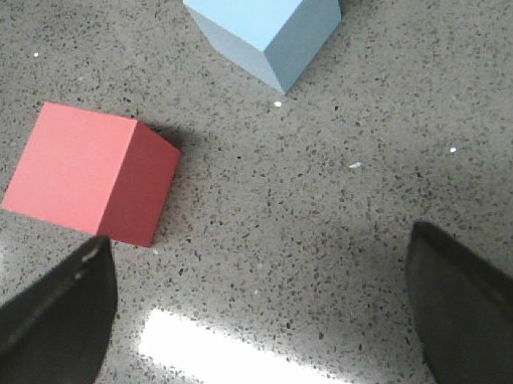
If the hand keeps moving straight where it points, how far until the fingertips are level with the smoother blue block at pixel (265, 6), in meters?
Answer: ~0.169 meters.
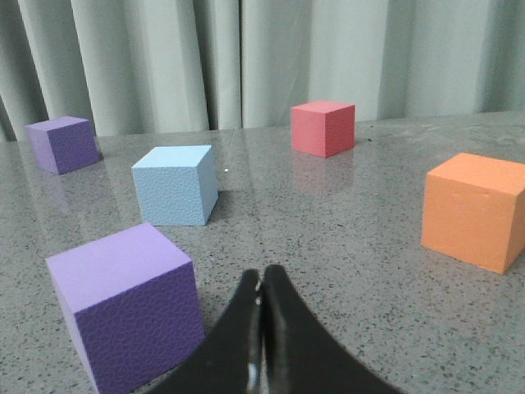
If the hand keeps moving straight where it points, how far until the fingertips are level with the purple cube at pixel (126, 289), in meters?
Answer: ~0.068 meters.
